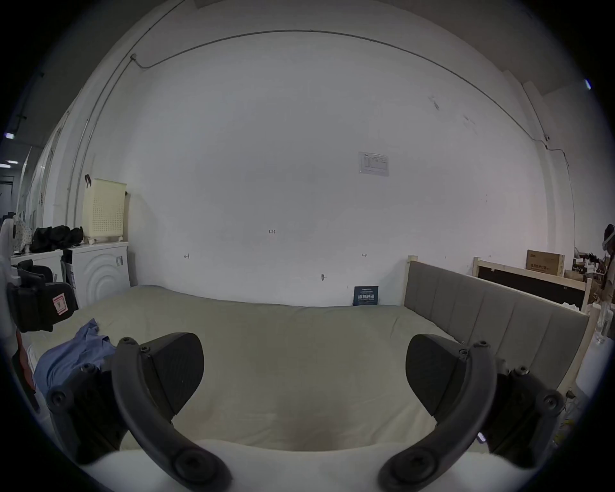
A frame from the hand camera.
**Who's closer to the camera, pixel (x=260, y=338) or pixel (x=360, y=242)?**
Pixel (x=260, y=338)

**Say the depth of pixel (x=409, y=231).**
Roughly 117.7 centimeters

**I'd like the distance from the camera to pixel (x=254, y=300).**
Roughly 115.8 centimeters

